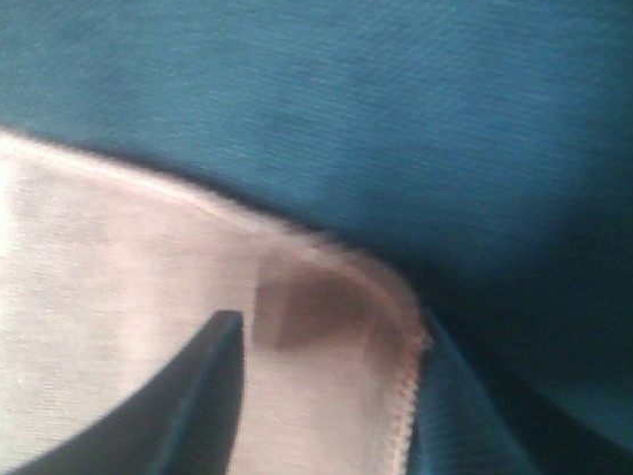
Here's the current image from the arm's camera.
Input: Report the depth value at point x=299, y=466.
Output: approximately 143 millimetres
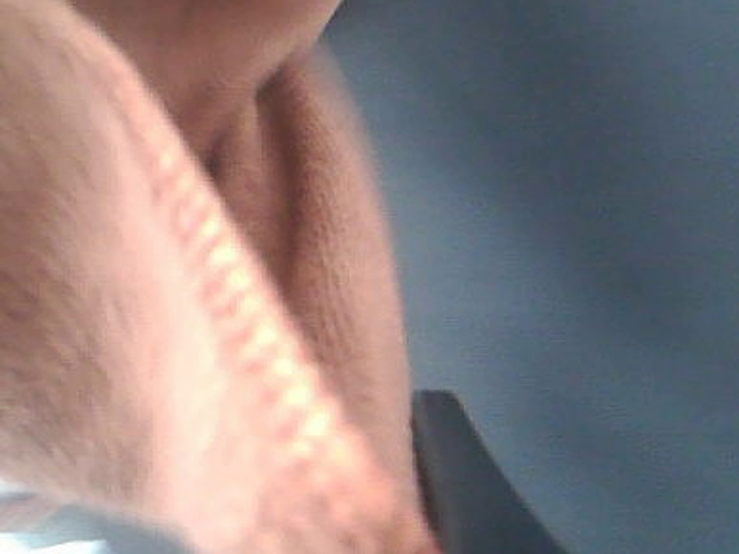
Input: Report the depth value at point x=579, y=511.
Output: approximately 437 millimetres
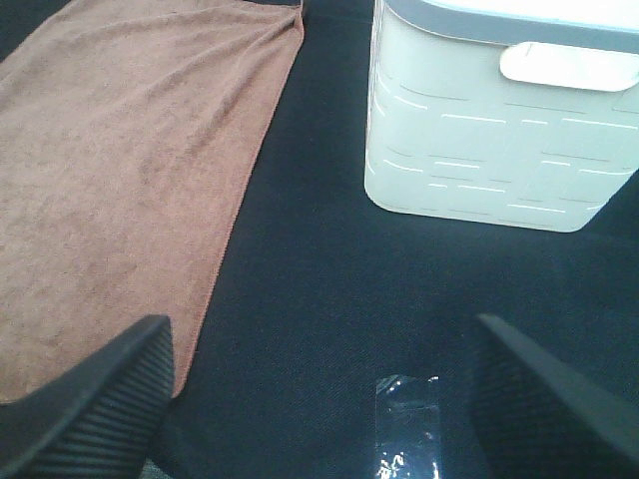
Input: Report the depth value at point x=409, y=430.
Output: approximately 343 millimetres
